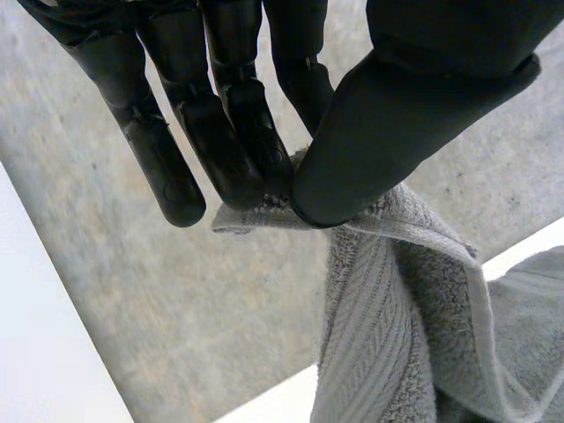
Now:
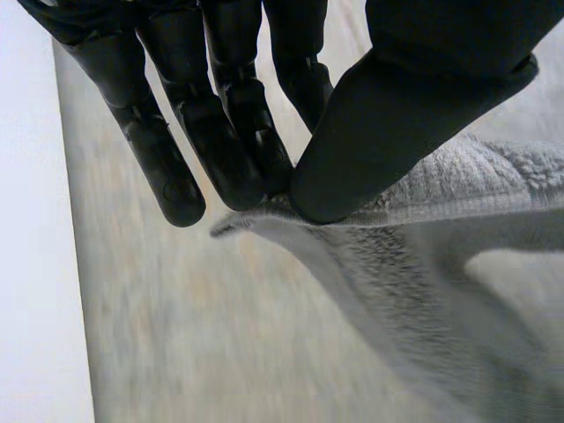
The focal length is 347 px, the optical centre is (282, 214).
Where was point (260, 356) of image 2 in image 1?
[207, 230]
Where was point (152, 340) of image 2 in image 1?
[108, 236]
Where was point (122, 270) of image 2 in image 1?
[59, 181]
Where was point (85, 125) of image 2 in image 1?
out of view
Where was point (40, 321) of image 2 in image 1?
out of view
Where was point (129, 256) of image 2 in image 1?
[63, 167]
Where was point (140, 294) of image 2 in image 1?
[85, 200]
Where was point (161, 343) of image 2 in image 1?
[117, 237]
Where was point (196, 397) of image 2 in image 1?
[160, 273]
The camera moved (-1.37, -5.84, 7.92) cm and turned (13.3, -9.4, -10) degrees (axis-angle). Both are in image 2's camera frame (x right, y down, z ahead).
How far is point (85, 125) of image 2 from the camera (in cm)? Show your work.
Same point in image 1: out of view, so can't triangulate
Depth ≈ 60.5 cm
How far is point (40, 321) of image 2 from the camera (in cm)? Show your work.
Same point in image 1: out of view, so can't triangulate
Depth ≈ 46.5 cm
